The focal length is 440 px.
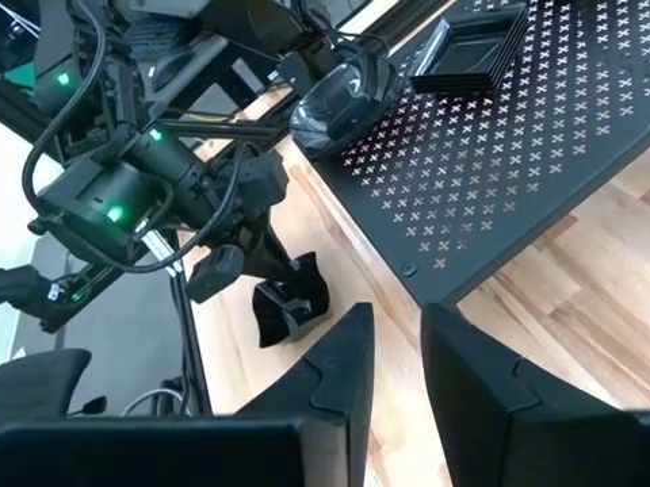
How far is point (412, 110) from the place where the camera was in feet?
1.05

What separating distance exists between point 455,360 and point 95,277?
2.717 ft

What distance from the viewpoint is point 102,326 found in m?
2.32

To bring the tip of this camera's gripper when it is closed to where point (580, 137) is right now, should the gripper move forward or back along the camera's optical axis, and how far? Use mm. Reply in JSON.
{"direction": "forward", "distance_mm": 119}

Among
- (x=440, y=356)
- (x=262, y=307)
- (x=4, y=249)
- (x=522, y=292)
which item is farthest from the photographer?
(x=4, y=249)

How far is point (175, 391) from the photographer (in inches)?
63.18

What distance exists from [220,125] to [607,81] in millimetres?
552

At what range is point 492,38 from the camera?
0.29 metres

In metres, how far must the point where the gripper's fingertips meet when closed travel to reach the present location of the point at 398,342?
0.30

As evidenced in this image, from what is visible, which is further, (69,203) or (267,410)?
(69,203)

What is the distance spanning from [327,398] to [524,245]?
19.1cm

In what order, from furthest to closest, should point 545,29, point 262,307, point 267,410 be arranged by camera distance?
1. point 262,307
2. point 545,29
3. point 267,410

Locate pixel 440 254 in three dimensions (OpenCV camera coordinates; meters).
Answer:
(0.064, 0.006, 0.236)

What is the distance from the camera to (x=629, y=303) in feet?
1.00

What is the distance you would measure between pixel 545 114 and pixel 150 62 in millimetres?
1063

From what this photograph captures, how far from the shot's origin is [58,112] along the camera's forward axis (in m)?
0.36

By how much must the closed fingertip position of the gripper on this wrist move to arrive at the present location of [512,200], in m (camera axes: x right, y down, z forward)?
(0.082, -0.042, 0.122)

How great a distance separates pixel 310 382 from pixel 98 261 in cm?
33.9

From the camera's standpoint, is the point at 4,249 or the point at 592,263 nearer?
the point at 592,263

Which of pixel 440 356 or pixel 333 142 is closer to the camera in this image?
pixel 440 356

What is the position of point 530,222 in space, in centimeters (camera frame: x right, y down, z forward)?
(10.5, -1.1, 21.6)

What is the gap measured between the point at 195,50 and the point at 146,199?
2.531 ft

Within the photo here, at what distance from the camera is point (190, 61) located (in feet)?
3.30

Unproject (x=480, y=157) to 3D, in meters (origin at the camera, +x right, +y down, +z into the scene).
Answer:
(0.094, -0.052, 0.259)

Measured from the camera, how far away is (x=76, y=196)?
33.3 cm

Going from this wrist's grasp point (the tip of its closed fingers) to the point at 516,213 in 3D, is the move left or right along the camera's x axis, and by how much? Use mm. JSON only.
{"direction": "right", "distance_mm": 82}

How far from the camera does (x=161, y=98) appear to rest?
0.99 meters
